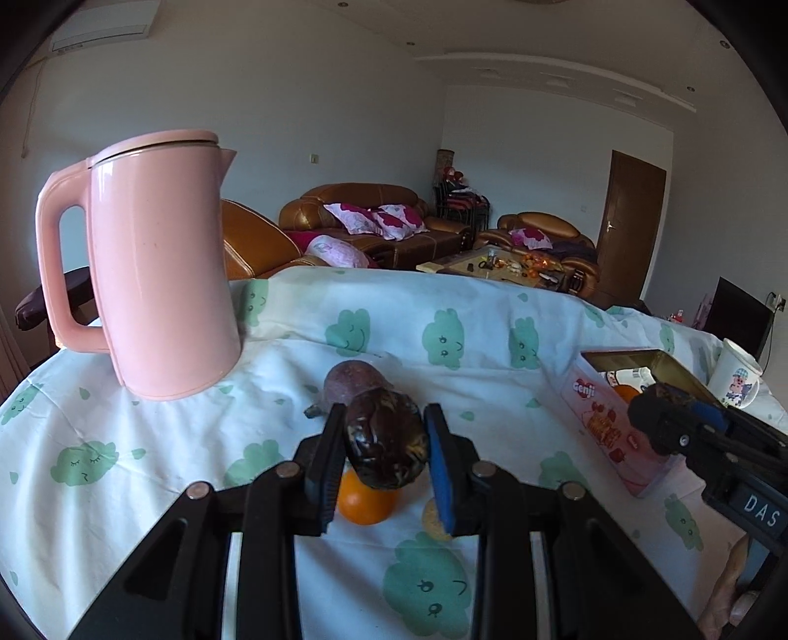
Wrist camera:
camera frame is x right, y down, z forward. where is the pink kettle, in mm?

(-163, -97, 140)

